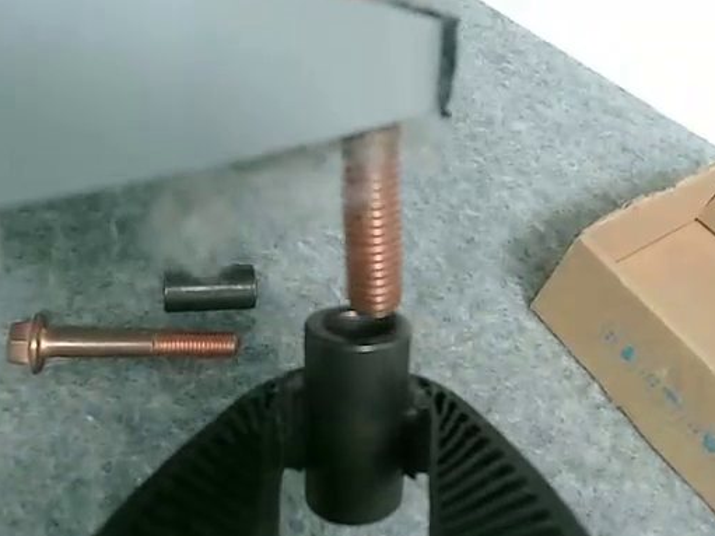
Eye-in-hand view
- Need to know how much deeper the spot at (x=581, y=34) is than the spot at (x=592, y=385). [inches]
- Approx. 7.4 in
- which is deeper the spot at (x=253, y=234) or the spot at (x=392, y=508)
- The spot at (x=253, y=234)
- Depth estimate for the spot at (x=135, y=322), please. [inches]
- Approx. 9.5 in
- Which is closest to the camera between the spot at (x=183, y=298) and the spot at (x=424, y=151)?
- The spot at (x=183, y=298)
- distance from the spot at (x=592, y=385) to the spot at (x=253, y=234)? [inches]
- Approx. 6.4 in
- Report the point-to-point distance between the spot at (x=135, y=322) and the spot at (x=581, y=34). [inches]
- Approx. 15.0 in
